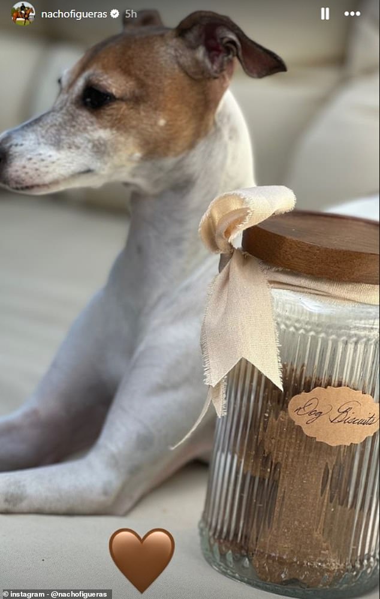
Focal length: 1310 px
What is the length of the jar label at (335, 414) at its widest or tallest, whichever is longer?
[A] 34 mm [B] 63 mm

B

What's the spatial distance between the jar label at (335, 414) and the wooden lid at (317, 245)?
[A] 238 mm [B] 60 mm [C] 120 mm

C

what depth is the wooden lid at (317, 245) at
[A] 886 mm [B] 2572 mm [C] 1509 mm

A

If you measured the wooden lid at (317, 245) with a tape, what would you get along its longest side?
[A] 677 mm [B] 180 mm [C] 93 mm [D] 349 mm

C

Find the depth of the jar label at (335, 414).
[A] 1983 mm [B] 911 mm [C] 418 mm

B

